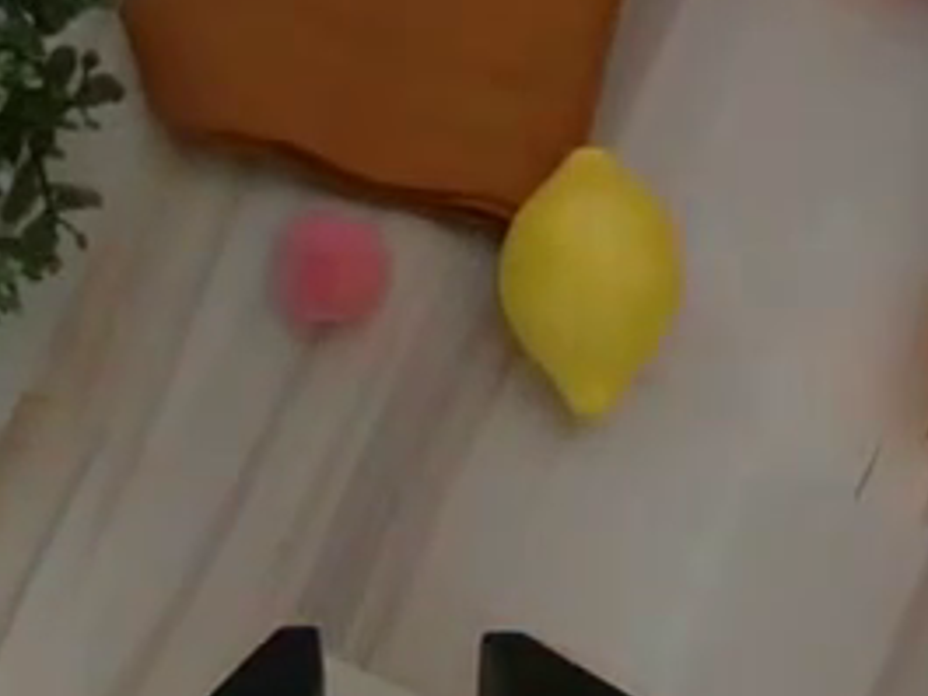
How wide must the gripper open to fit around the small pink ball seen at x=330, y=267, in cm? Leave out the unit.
2.9
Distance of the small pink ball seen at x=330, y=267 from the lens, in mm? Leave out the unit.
286
